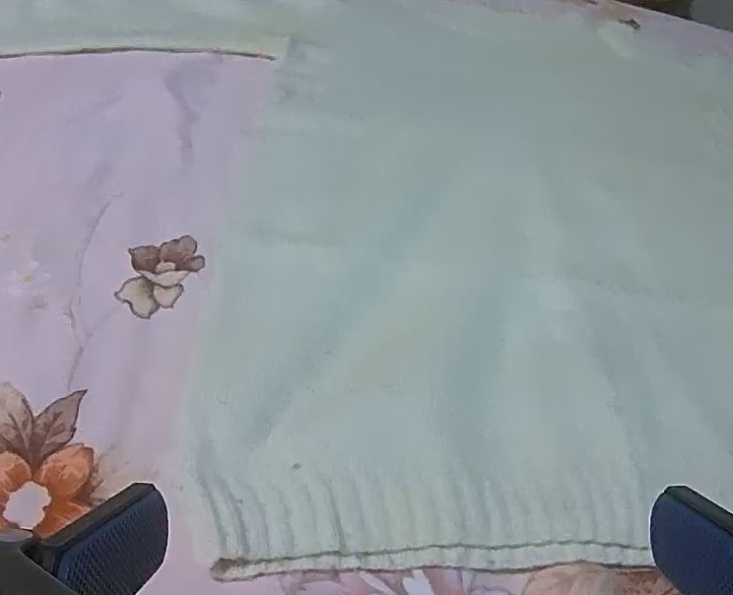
Prompt: Between the point at (x=717, y=135) and the small white knit sweater at (x=492, y=265), how far is it? Round it. Tell me briefly.
Response: Roughly 30 centimetres in a straight line.

Prompt: Quick one: the point at (x=501, y=52) nearer the lens than the small white knit sweater at (x=492, y=265)?
Response: no

Prompt: If you measured straight from the point at (x=116, y=379) to the point at (x=501, y=52) with a ruler, what would you get? Round it. Tell me briefly.
Response: Just about 43 centimetres.

Prompt: Please report the distance between the lens and the point at (x=717, y=135). Round it. Tell me briefly.
Response: Maybe 55 centimetres.

Prompt: I want the one farther from the camera, the point at (x=26, y=393) or the point at (x=700, y=89). Answer in a sentence.
Response: The point at (x=700, y=89) is more distant.

Prompt: is the point at (x=165, y=374) further away than 66 centimetres from cam
Response: no

